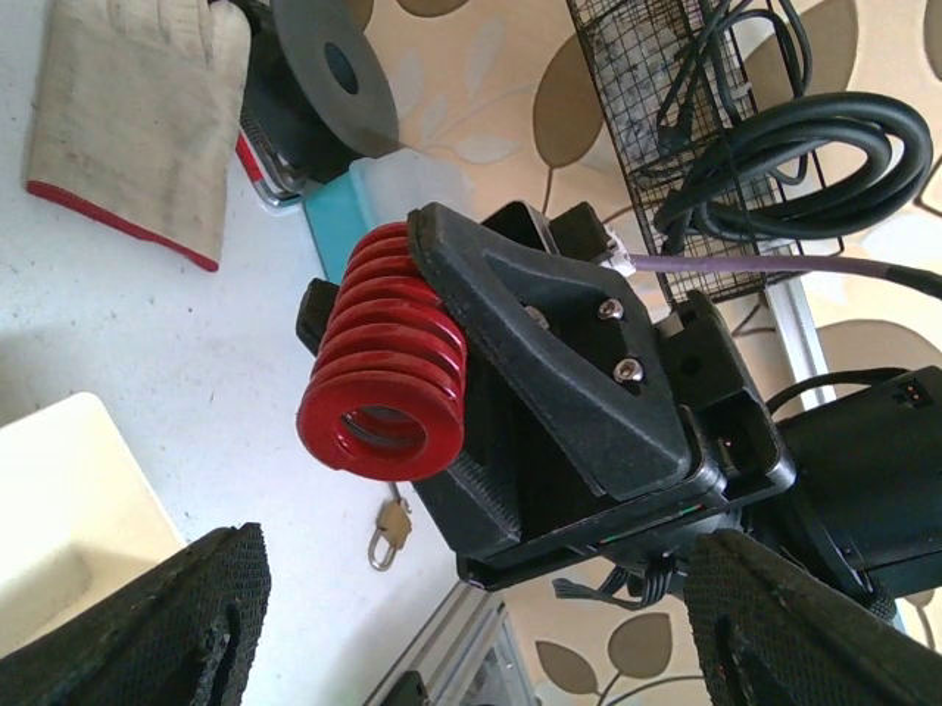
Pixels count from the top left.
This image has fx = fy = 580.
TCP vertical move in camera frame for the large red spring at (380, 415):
Up
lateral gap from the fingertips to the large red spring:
Left 1.9 cm
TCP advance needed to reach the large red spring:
2.0 cm
